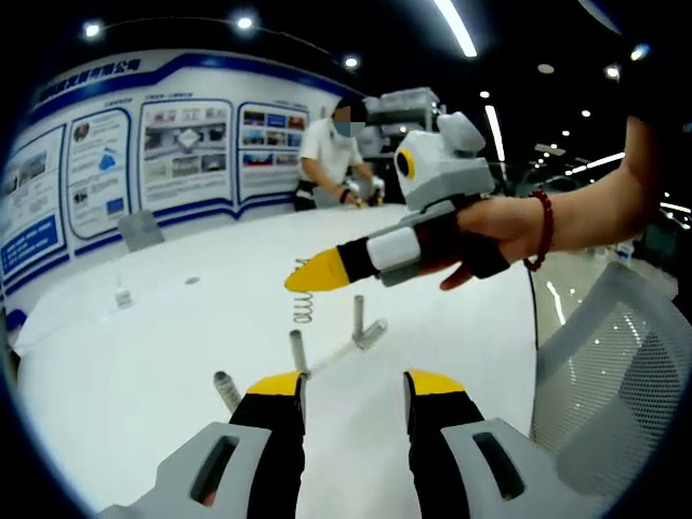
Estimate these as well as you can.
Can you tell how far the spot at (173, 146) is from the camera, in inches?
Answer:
53.4 in
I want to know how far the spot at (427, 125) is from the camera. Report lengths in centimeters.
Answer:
182.4 cm
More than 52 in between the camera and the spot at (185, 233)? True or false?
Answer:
true
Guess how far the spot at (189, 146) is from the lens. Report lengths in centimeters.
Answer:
148.4 cm
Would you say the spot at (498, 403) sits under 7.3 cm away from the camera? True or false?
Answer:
false
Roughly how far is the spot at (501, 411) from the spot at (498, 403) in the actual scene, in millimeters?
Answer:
10 mm
